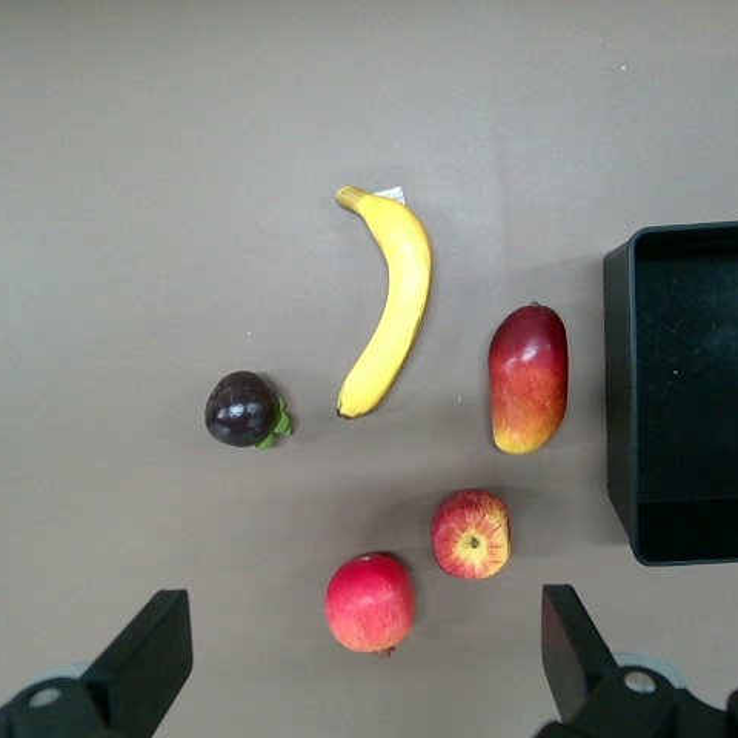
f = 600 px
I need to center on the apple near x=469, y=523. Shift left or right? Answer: Right
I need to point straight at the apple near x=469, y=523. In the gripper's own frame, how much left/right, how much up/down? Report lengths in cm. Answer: 5.9 cm right / 8.2 cm down
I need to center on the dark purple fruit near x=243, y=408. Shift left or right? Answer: Left
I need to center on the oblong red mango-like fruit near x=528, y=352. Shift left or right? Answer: Right
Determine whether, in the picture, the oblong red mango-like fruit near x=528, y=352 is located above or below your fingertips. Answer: Above
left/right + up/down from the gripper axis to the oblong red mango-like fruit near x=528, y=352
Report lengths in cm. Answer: 10.1 cm right / 5.4 cm up
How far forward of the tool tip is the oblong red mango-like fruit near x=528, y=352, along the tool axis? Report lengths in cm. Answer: Around 29.6 cm
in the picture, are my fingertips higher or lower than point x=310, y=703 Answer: Higher
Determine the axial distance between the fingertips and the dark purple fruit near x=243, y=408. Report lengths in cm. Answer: Around 30.8 cm
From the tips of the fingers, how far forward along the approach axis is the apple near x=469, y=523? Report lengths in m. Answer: Around 0.302 m
